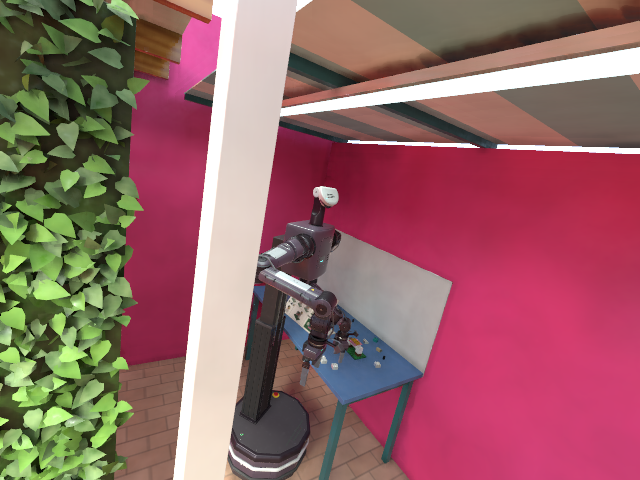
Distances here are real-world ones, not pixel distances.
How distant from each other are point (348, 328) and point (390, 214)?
912mm

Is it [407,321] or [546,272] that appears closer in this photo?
[546,272]

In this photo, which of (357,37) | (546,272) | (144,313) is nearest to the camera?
(357,37)

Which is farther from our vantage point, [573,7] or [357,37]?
[357,37]

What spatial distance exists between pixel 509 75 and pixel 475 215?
1158 millimetres

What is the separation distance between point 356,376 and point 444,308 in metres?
0.654

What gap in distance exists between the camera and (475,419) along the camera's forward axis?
1.575 m

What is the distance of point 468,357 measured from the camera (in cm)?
161.9

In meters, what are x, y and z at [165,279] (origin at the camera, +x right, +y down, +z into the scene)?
(-1.234, 0.315, 2.342)

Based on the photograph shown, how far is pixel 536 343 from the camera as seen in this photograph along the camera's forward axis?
135.9cm

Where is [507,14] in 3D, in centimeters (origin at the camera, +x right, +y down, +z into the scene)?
(34.0, -40.8, 53.1)

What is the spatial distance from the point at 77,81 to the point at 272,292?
117.6cm

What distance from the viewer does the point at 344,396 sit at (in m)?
1.515

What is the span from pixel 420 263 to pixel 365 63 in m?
1.335

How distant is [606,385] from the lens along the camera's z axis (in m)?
1.159

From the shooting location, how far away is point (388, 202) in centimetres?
215.5

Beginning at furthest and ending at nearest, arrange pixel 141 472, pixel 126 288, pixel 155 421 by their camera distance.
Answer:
1. pixel 155 421
2. pixel 141 472
3. pixel 126 288

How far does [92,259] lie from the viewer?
911 mm

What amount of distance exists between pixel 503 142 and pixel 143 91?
2211 millimetres

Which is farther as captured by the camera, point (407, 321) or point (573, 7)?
point (407, 321)

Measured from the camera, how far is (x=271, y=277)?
40.78 inches

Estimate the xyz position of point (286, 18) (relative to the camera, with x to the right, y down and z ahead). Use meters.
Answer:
(-0.046, -0.303, 0.401)

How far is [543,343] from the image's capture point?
133.6 cm
